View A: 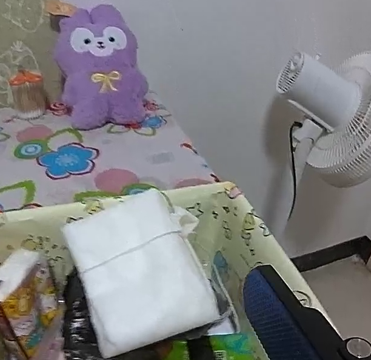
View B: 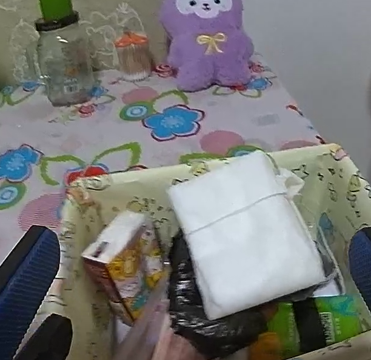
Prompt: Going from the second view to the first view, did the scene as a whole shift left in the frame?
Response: yes

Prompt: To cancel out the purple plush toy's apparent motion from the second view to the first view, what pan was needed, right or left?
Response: left

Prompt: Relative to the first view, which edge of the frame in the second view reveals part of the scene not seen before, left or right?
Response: left

